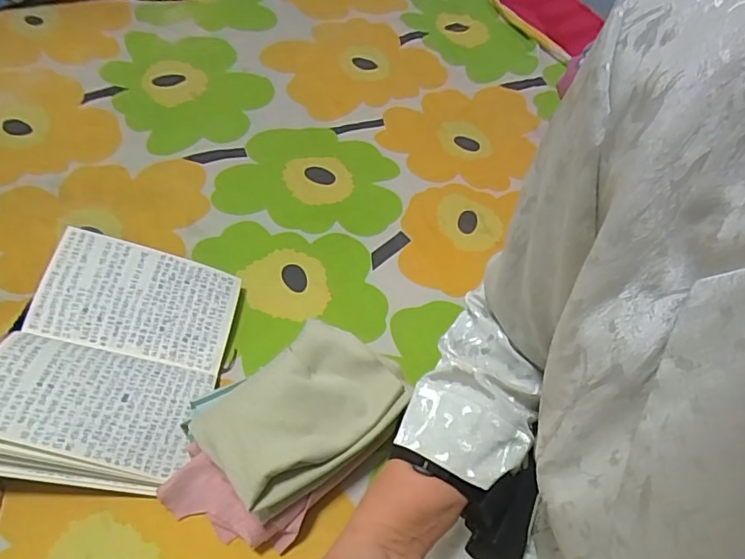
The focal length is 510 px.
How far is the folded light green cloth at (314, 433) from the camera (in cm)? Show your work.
Opposite edges: (227, 480), (387, 356)
True span ≈ 20.9 cm
Span in the image = √((387 - 227)² + (480 - 356)²) = 202 px
Distance = focal length × true span / span in the image = 510 × 20.9 / 202 = 52.8 cm
